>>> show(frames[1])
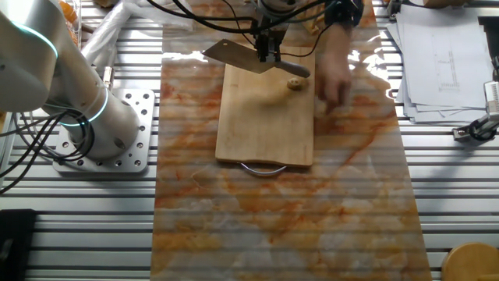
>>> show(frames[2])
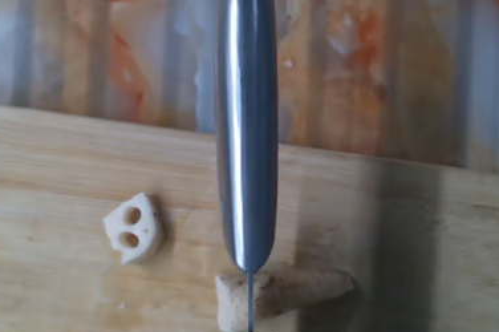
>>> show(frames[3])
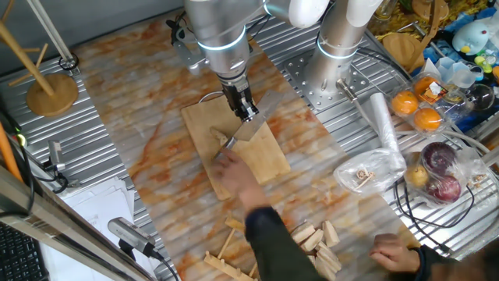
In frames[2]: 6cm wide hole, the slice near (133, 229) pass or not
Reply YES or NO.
YES
